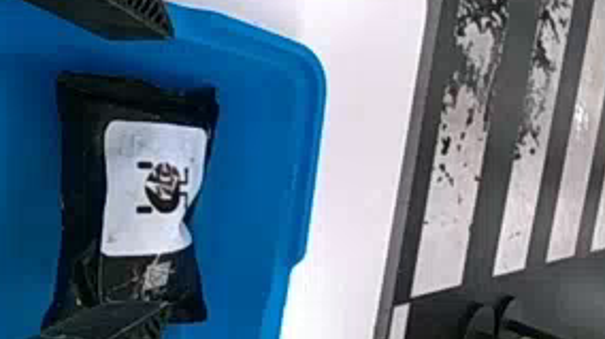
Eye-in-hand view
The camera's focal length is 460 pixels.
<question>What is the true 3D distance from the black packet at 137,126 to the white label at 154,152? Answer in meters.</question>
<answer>around 0.016 m</answer>
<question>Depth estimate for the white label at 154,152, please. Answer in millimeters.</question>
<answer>around 235 mm</answer>
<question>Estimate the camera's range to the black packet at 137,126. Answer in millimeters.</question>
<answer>around 227 mm</answer>
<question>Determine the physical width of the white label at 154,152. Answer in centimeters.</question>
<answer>around 4.9 cm</answer>
